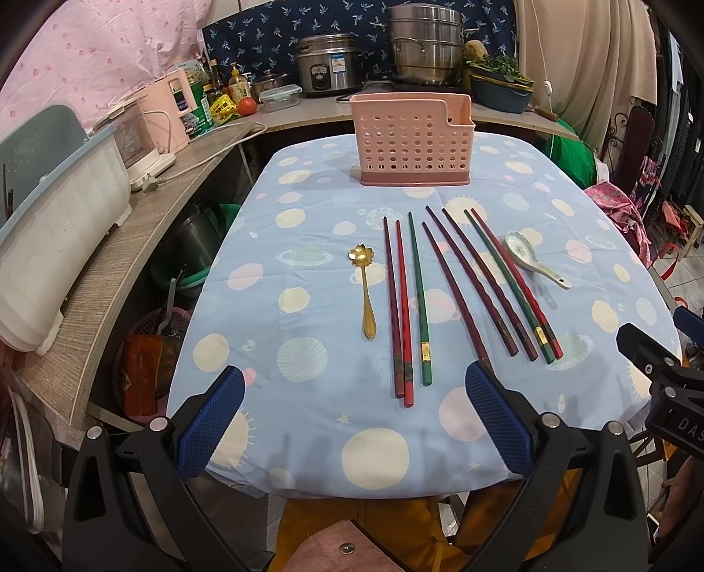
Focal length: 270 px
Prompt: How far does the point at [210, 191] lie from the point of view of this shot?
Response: 732 mm

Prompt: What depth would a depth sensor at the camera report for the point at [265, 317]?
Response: 277 mm

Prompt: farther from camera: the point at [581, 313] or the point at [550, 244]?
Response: the point at [550, 244]

